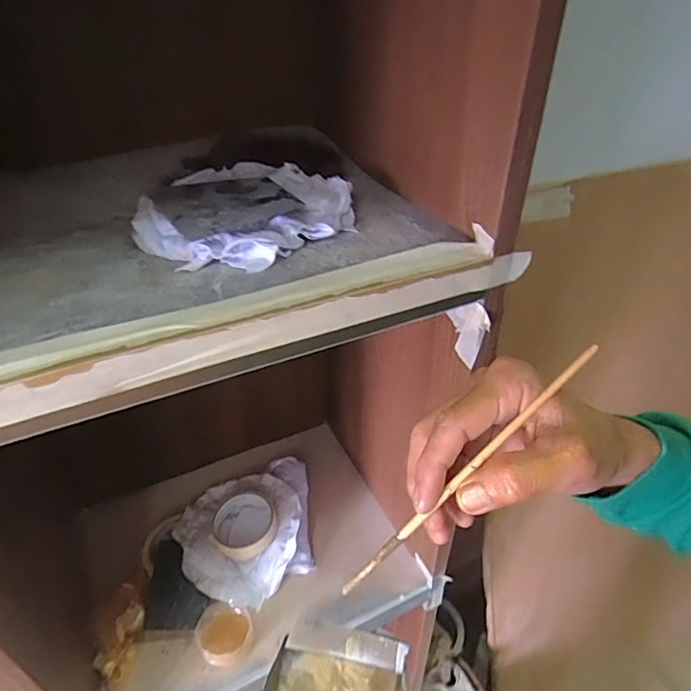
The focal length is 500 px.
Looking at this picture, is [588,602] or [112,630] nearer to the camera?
[112,630]

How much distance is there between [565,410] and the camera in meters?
0.256

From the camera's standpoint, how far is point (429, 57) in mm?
349

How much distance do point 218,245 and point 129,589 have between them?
1.643 ft

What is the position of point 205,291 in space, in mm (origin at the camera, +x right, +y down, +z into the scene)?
(-91, -35, 325)

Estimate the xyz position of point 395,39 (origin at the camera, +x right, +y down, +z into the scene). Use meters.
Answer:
(0.041, -0.250, 0.411)

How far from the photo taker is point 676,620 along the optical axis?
1.206m

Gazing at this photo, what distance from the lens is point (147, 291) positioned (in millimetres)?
326

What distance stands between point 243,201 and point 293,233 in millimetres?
51

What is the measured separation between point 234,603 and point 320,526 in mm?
162

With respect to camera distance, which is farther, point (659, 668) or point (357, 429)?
point (659, 668)

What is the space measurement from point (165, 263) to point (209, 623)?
46.0 cm

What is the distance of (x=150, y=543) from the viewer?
679 millimetres

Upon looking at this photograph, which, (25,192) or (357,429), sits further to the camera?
(357,429)

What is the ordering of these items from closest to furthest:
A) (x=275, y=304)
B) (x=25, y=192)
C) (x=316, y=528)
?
(x=275, y=304)
(x=25, y=192)
(x=316, y=528)

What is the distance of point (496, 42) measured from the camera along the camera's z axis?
0.279 meters

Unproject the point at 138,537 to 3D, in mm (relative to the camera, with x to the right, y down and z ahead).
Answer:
(-309, 287, 753)

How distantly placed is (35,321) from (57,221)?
0.155 metres

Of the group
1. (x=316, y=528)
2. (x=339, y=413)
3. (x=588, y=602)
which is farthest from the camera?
(x=588, y=602)

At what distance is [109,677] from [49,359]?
470mm

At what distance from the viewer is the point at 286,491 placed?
2.373 feet

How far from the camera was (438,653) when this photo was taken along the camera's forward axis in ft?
3.754

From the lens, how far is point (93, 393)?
283mm
